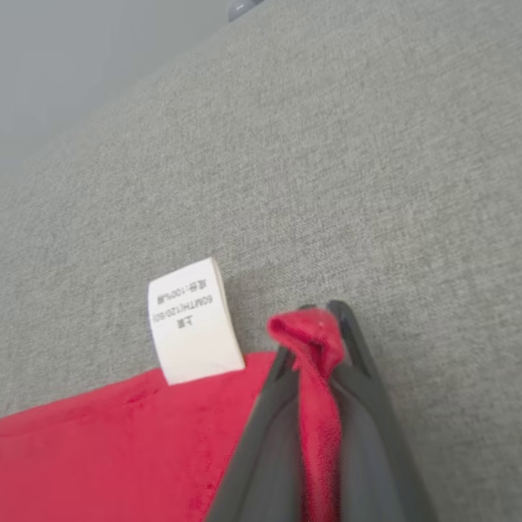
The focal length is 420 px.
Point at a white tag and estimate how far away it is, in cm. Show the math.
Location: (192, 321)
Endpoints: (177, 270), (205, 377)
Apparent size = sqrt((205 - 177)**2 + (377 - 270)**2) = 111 px
Actual size ~ 3.0 cm
Depth = focal length * actual size / apparent size = 420 * 3.0 / 111 = 11.4 cm
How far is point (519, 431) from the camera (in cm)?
8.0
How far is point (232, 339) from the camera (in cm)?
10.7
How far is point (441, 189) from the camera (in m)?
0.112
